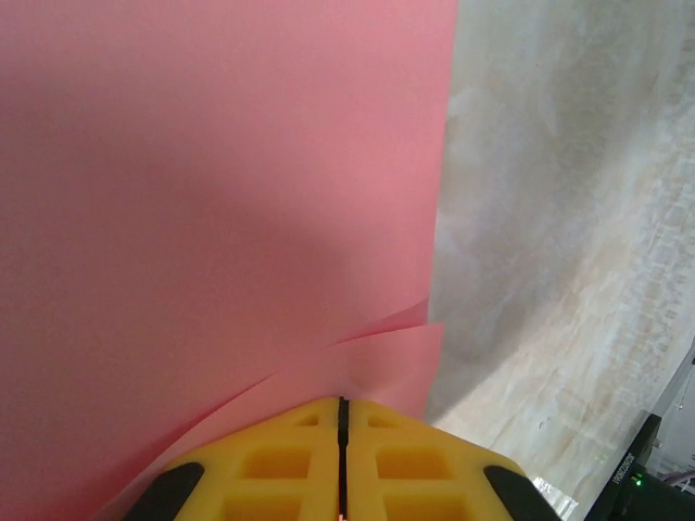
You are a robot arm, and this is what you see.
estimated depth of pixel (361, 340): 9.4 cm
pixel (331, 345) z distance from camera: 8.9 cm
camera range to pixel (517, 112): 10.9 cm
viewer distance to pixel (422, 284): 10.4 cm
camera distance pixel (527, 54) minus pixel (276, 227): 3.3 cm
